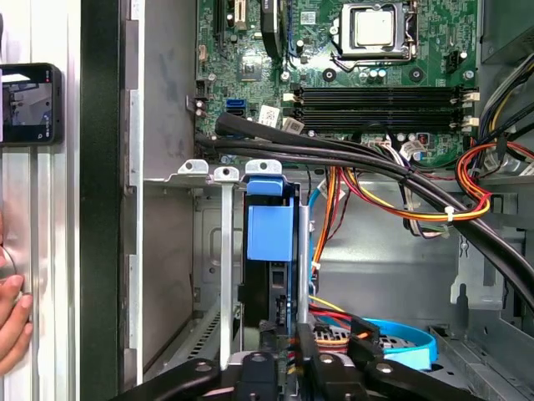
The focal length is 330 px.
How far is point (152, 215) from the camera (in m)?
0.221
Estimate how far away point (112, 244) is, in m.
0.148
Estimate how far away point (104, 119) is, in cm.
14.7
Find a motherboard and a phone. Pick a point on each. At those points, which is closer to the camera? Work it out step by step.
Motherboard: pixel (360, 71), depth ~ 29.1 cm
Phone: pixel (32, 88), depth ~ 32.3 cm
Depths: 29.1 < 32.3
Closer to the camera: motherboard
